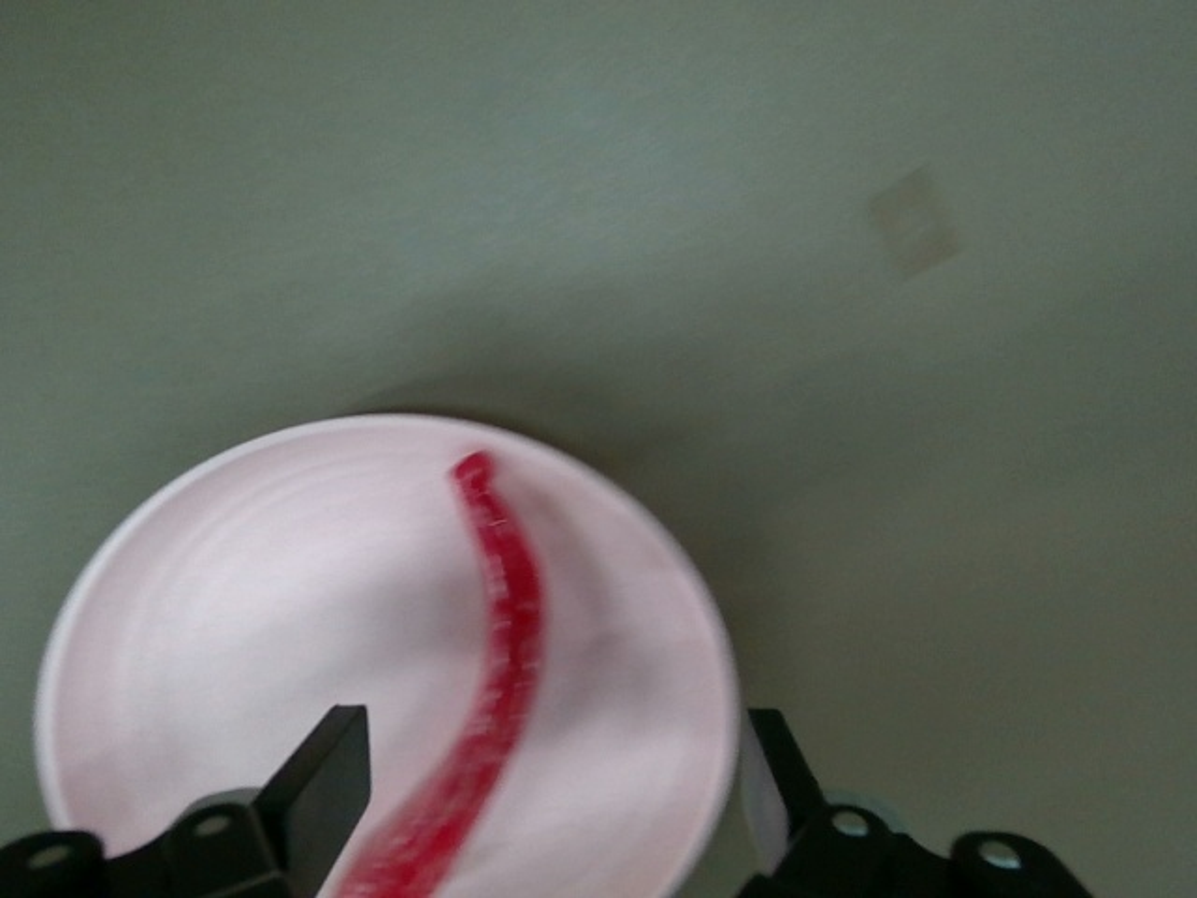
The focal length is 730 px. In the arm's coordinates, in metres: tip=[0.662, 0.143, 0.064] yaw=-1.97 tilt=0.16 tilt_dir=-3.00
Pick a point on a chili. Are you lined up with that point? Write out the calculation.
Chili: at (502, 637)
Where the gripper would land: (554, 607)
Offset right in the picture ≈ -0.017 m
Offset up in the picture ≈ -0.008 m
Picture right, in the arm's axes = (cos(yaw), sin(yaw)) = (cos(-1.97), sin(-1.97)) = (-0.389, -0.921)
Picture up, in the arm's axes = (-sin(yaw), cos(yaw)) = (0.921, -0.389)
Move = offset right × picture right + offset up × picture up = -0.017 × (-0.389, -0.921) + (-0.008) × (0.921, -0.389) = (-0.001, 0.019) m
New position = tip + move = (0.662, 0.143) + (-0.001, 0.019) = (0.661, 0.162) m
Length of the move = √((-0.001)² + 0.019²) = 0.019 m
Lined up (within 0.02 m)? 0.019 < 0.02, so yes
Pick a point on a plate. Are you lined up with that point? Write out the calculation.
Plate: at (223, 597)
Where the gripper would land: (554, 607)
Offset right in the picture ≈ -0.100 m
Offset up in the picture ≈ 0.009 m
Picture right, in the arm's axes = (cos(yaw), sin(yaw)) = (cos(-1.97), sin(-1.97)) = (-0.389, -0.921)
Picture up, in the arm's axes = (-sin(yaw), cos(yaw)) = (0.921, -0.389)
Move = offset right × picture right + offset up × picture up = -0.100 × (-0.389, -0.921) + 0.009 × (0.921, -0.389) = (0.047, 0.089) m
New position = tip + move = (0.662, 0.143) + (0.047, 0.089) = (0.709, 0.232) m
Length of the move = √(0.047² + 0.089²) = 0.101 m
Lined up (within 0.02 m)? 0.101 ≥ 0.02, so no
